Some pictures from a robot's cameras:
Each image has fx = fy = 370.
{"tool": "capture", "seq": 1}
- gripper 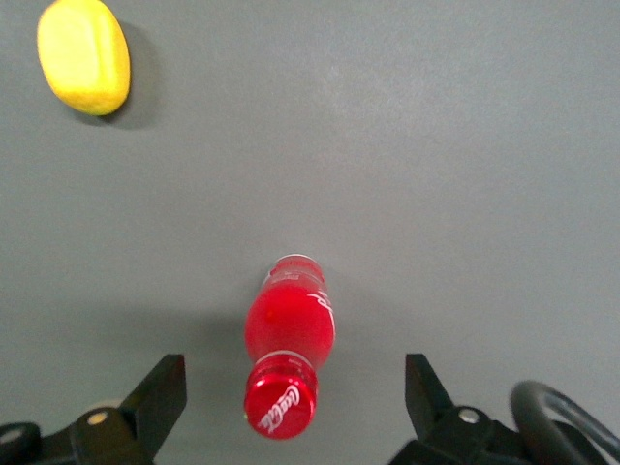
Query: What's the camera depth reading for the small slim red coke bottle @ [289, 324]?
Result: 17.6 centimeters.
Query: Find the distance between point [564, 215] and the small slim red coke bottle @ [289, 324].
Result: 27.5 centimeters.
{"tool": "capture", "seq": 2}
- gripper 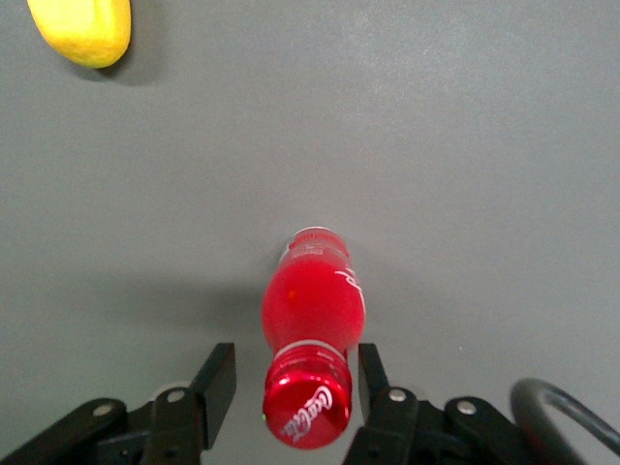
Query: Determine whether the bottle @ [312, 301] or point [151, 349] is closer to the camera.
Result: The bottle @ [312, 301].
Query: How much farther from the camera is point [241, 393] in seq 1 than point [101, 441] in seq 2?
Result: 23.0 centimeters.
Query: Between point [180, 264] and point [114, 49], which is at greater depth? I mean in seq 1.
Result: Point [180, 264].
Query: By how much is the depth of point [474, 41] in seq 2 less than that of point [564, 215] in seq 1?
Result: 5.9 centimeters.
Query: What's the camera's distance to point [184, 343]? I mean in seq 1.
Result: 31.7 centimeters.
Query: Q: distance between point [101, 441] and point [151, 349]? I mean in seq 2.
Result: 22.3 centimeters.
